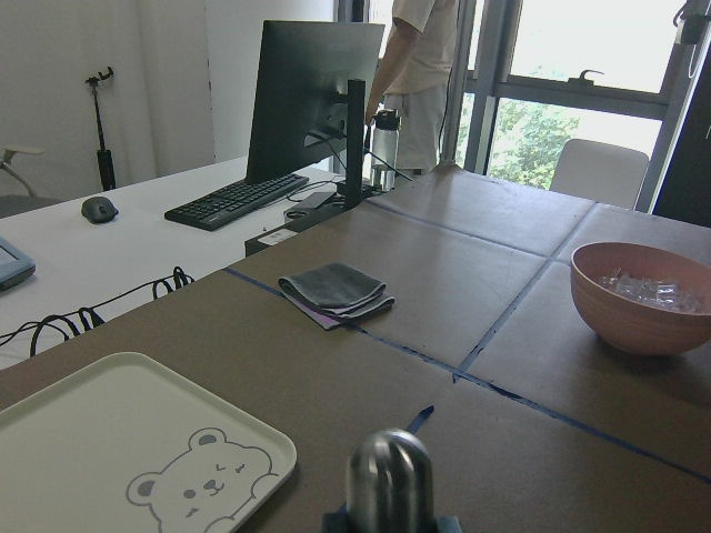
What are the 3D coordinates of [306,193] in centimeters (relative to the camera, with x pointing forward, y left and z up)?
(144.1, 13.9, 21.1)

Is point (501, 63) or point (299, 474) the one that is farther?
point (501, 63)

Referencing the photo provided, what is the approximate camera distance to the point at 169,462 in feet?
1.537

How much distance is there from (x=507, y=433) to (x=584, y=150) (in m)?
1.937

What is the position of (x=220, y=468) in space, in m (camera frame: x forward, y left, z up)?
(0.467, 0.122, -0.180)

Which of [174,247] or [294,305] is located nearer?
[294,305]

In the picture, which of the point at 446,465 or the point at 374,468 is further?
the point at 446,465

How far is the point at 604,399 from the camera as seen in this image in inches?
23.09

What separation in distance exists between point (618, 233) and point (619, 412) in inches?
22.94

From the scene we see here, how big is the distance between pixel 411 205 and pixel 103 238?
2.186ft

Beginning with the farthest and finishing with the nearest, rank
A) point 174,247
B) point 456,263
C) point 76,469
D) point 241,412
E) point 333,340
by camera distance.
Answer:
point 174,247
point 456,263
point 333,340
point 241,412
point 76,469

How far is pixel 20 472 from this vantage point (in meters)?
0.447

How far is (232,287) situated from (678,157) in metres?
1.807

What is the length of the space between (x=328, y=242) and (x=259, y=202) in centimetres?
48.1

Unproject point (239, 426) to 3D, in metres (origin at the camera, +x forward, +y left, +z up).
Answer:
(0.513, 0.116, -0.156)

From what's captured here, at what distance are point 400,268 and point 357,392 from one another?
0.318 metres

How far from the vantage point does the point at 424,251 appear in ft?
2.992

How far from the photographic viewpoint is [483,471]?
0.485 meters

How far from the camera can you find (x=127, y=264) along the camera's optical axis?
1010 mm

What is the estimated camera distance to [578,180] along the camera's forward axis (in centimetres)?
218.6

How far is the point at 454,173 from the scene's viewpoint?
1351 millimetres

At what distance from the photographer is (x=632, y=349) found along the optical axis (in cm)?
63.5

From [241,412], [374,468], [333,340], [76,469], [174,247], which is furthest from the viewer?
[174,247]
